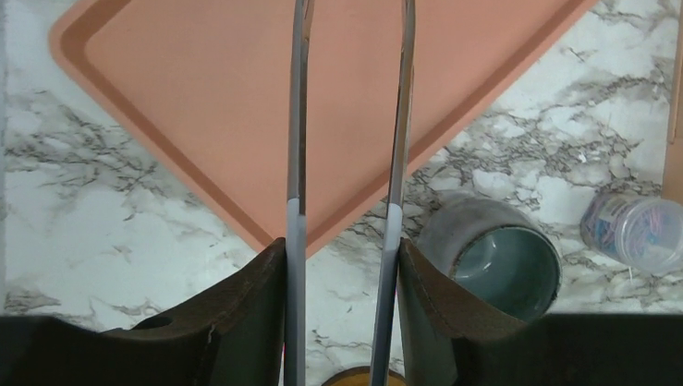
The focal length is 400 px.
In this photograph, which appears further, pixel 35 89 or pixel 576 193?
pixel 576 193

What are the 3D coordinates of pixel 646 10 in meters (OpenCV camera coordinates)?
(0.256, -0.153, 0.319)

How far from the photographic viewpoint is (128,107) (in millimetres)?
287

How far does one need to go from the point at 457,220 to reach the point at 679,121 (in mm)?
231

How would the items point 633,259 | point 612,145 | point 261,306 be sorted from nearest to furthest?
point 261,306, point 633,259, point 612,145

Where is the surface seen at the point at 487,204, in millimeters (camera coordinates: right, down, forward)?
(104, 8, 280)

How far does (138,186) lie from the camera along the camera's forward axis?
0.319 meters

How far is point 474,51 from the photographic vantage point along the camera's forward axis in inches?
11.89

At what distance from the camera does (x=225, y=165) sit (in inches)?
12.05

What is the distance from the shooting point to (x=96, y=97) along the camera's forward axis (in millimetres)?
272

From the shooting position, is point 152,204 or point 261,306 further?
point 152,204

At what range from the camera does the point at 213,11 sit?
0.944 ft

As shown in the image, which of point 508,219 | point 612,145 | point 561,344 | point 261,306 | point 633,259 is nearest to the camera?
point 561,344

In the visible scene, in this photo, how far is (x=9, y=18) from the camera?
0.296 m

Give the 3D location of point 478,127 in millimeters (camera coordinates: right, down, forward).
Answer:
(114, -54, 327)

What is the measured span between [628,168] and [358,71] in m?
0.255

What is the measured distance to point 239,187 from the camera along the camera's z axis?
30.9 centimetres

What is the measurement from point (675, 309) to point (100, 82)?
0.528 meters

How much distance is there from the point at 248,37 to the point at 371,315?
244 mm

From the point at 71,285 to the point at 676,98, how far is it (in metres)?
0.527

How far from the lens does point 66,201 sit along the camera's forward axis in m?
0.318

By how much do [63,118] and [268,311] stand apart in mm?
296
